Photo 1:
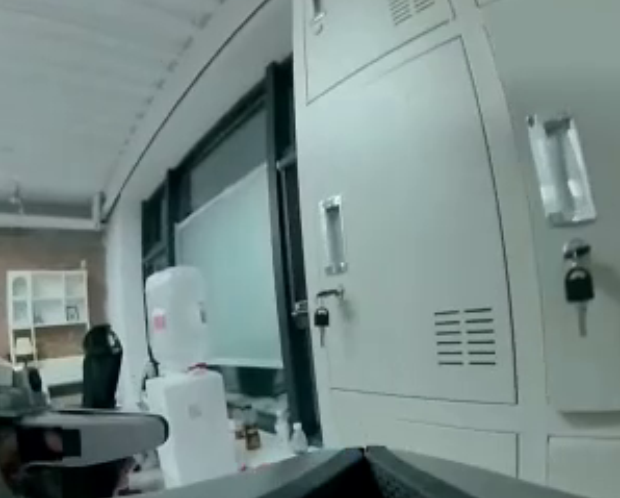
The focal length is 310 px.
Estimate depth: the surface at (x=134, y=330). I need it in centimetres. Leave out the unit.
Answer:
333
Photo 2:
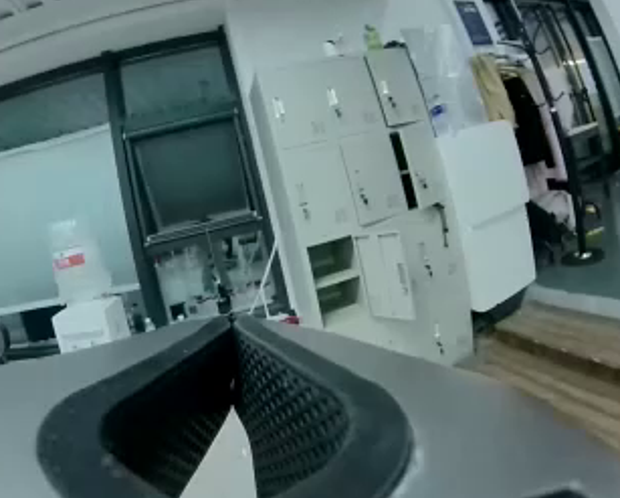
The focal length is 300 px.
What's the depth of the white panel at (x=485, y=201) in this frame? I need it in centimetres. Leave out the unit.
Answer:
165
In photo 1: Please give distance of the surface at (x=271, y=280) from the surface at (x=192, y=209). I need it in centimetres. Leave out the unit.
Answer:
139
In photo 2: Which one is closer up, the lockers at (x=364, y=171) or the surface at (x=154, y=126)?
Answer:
lockers at (x=364, y=171)
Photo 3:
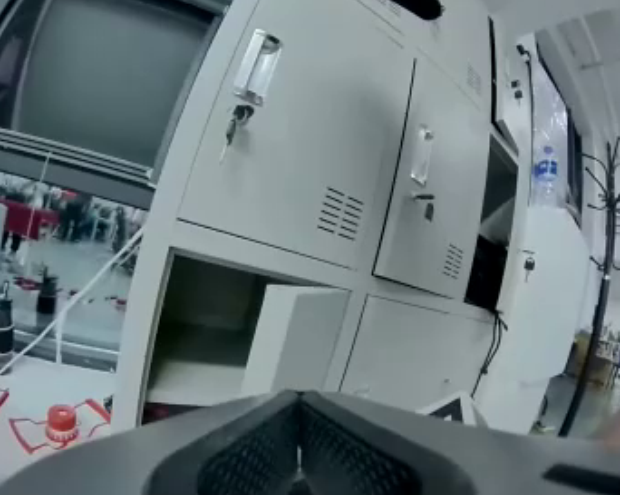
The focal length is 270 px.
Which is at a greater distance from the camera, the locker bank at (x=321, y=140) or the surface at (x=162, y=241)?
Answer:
locker bank at (x=321, y=140)
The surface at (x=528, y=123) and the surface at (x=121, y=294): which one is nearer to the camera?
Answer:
surface at (x=528, y=123)
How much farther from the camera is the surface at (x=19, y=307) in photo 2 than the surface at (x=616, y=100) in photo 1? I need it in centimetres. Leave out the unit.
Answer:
152
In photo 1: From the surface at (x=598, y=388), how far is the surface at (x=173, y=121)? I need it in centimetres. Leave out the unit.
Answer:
280
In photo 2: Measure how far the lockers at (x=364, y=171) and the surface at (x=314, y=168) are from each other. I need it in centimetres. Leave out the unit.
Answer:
27
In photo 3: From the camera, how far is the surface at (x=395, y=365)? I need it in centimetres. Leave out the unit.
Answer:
46
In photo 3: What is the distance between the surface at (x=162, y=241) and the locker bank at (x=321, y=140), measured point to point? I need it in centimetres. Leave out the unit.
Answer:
24
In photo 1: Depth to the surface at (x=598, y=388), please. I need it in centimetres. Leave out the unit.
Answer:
18
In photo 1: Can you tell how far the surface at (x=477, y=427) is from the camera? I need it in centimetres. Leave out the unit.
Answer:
27
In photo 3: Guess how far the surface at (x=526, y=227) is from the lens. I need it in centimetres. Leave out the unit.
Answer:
72
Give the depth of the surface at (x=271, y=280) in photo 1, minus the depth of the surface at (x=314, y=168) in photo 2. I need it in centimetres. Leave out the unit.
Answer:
36
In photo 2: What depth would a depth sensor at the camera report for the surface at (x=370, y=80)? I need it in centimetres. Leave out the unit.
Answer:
150
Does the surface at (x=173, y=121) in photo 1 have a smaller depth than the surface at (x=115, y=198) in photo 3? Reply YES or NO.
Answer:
NO
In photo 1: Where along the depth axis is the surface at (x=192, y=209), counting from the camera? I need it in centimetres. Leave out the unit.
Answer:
280
